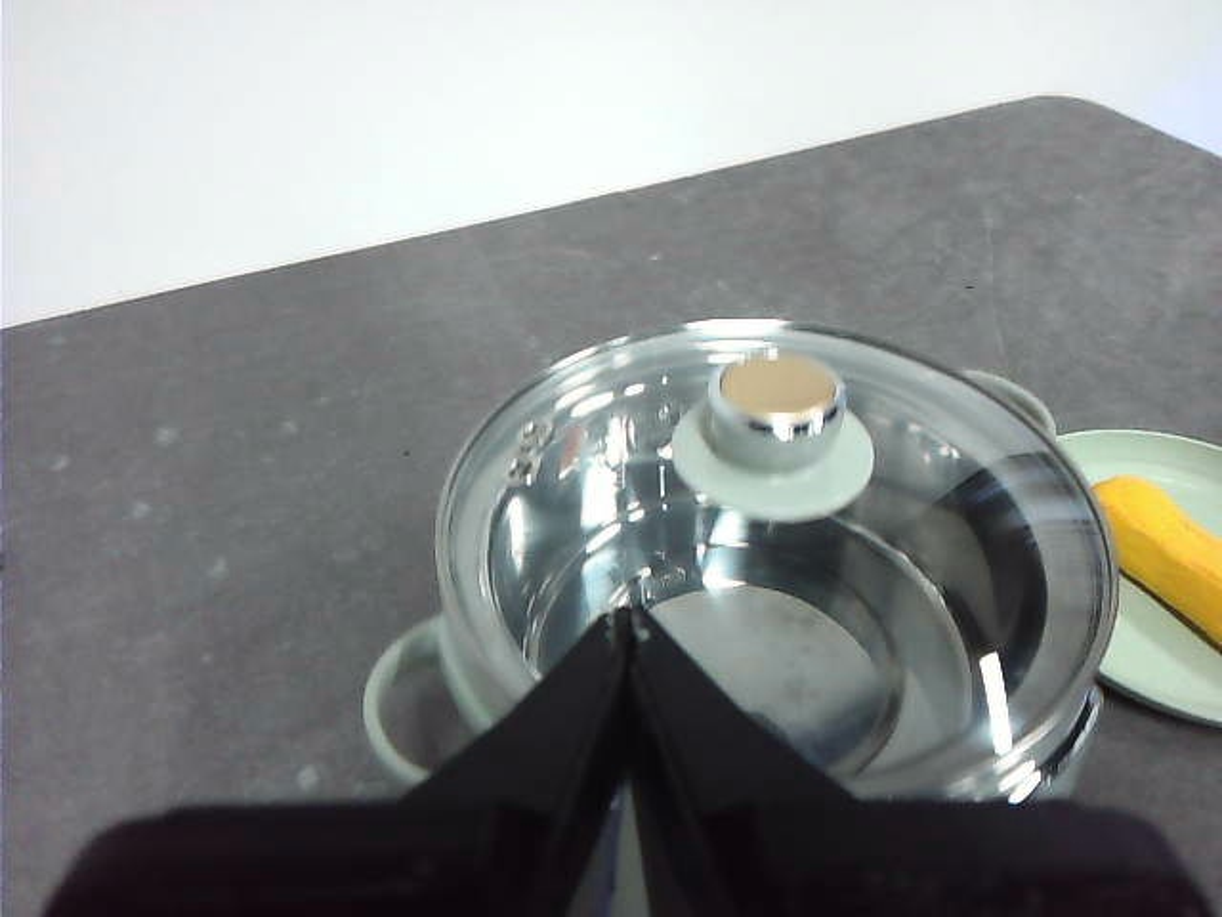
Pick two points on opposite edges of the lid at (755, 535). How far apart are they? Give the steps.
True span ≈ 23.8 cm
Edges: (462, 454), (1106, 634)
Span in the image = √((1106 - 462)² + (634 - 454)²) = 669 px
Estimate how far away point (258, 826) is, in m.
0.056
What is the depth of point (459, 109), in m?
0.744
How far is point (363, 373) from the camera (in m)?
0.634
